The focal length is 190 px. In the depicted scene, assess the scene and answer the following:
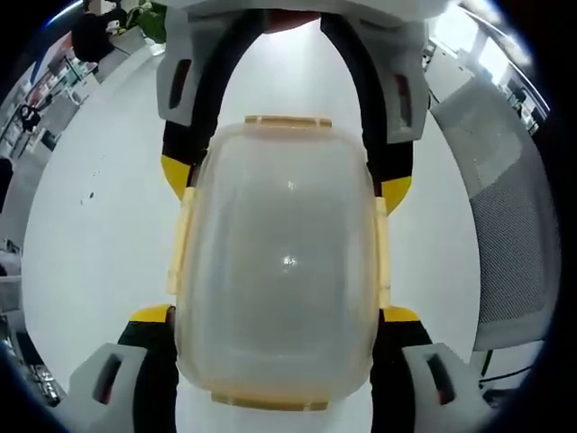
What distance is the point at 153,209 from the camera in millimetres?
178

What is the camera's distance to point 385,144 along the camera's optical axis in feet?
0.26

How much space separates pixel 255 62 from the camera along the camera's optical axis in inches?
10.90

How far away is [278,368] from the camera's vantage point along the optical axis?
0.12m

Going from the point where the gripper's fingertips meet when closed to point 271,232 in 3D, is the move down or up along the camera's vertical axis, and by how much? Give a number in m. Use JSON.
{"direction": "up", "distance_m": 0.039}

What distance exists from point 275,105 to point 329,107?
2.91 inches

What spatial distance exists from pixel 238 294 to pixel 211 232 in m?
0.06

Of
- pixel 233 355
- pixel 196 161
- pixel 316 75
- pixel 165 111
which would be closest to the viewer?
pixel 165 111

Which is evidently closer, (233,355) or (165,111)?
(165,111)

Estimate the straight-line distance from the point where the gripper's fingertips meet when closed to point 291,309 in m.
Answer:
0.03

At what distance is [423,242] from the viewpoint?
16.3cm

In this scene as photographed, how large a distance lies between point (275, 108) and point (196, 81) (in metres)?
0.18

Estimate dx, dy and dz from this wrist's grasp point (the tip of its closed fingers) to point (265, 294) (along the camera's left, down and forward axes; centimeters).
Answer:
(1.1, 1.2, 2.5)

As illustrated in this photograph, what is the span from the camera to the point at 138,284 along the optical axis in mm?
151

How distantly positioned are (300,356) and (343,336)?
0.04 metres

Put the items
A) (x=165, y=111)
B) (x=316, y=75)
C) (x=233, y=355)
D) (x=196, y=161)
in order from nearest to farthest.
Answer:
(x=165, y=111) < (x=196, y=161) < (x=233, y=355) < (x=316, y=75)

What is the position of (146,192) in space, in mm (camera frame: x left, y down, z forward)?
(162, -31, 185)

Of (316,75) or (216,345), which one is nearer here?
(216,345)

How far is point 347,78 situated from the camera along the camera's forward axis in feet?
0.85

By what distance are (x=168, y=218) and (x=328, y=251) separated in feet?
0.53

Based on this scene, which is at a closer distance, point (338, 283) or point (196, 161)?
point (196, 161)

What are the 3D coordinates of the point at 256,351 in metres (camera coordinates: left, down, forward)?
(0.022, 0.112, 0.132)

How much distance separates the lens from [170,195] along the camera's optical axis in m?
0.18

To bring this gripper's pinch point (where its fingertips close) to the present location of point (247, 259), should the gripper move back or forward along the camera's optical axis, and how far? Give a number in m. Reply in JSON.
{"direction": "forward", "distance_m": 0.032}

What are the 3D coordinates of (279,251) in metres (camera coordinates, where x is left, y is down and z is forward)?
(0.002, 0.028, 0.158)

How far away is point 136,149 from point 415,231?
382 mm

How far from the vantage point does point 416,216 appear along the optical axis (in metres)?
0.17
